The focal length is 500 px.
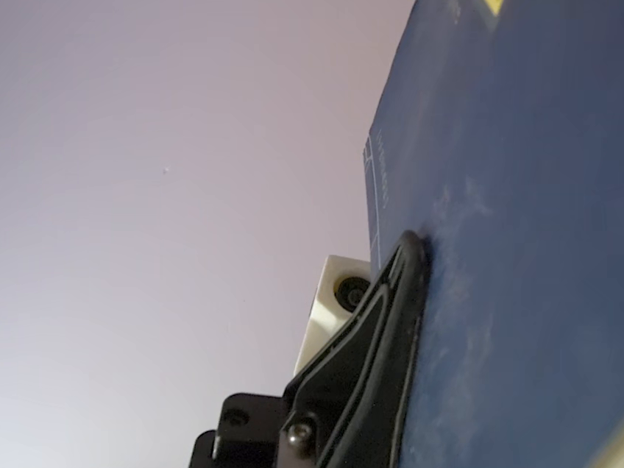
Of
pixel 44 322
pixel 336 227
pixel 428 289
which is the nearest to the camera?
pixel 428 289

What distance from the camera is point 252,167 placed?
2.208 ft

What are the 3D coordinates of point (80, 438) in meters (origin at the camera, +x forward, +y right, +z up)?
(0.695, -0.283, -0.246)

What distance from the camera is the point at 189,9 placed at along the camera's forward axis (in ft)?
2.32

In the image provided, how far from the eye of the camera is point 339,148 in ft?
2.13

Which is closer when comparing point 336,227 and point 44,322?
point 336,227

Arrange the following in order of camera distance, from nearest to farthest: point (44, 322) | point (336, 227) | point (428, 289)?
point (428, 289)
point (336, 227)
point (44, 322)

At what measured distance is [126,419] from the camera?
0.68 meters

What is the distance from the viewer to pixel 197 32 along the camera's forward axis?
27.70 inches

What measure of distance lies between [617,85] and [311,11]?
2.206ft

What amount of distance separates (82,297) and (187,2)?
37.3 cm

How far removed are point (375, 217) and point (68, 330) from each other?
630 millimetres

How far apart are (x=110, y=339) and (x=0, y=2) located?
16.60 inches

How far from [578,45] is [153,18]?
0.74 metres

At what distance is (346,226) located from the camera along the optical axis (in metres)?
0.64

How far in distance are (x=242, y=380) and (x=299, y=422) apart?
0.53 meters

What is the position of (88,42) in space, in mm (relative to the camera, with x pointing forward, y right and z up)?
(735, -266, 220)

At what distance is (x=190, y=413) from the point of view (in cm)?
66.6

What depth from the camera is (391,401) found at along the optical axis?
10.8 centimetres

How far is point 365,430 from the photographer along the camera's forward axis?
110 millimetres

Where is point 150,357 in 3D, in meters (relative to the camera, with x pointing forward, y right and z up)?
(0.683, -0.195, -0.150)

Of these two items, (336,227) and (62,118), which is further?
(62,118)
